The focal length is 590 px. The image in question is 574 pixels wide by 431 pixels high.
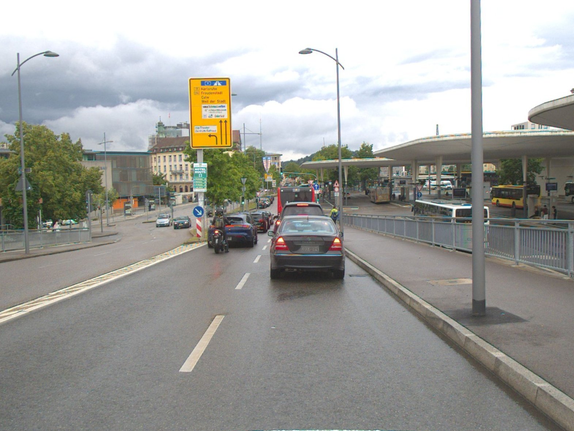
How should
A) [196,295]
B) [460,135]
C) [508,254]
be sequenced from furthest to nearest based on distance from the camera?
[460,135], [508,254], [196,295]

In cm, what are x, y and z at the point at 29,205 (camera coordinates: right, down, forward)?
(-1435, -54, 3324)

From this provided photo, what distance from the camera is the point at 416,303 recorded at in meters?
9.32

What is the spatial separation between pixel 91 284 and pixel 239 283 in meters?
3.04

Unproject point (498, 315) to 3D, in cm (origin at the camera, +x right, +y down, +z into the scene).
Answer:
(266, 119, 735)

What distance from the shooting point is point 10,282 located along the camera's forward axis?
14.2 meters

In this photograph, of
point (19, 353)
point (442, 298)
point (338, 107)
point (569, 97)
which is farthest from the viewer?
point (338, 107)

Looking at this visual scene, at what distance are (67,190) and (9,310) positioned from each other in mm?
54232

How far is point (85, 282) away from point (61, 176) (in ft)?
170

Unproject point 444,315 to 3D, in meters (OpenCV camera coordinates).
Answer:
(2.08, 1.26, 7.77)

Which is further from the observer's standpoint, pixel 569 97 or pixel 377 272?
pixel 569 97

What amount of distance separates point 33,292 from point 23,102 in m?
17.4

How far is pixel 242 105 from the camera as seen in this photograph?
32.7 meters

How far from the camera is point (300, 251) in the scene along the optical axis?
1262 centimetres

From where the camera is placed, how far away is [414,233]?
23.7 m

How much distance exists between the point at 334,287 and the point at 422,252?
6.84m

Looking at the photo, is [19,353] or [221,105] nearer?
[19,353]

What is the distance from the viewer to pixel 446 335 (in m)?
7.37

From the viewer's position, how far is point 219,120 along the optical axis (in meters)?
32.9

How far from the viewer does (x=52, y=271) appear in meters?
17.3

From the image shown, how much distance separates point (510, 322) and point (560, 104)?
17.1 m

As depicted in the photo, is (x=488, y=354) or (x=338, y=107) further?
(x=338, y=107)

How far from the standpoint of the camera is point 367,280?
13.1 metres
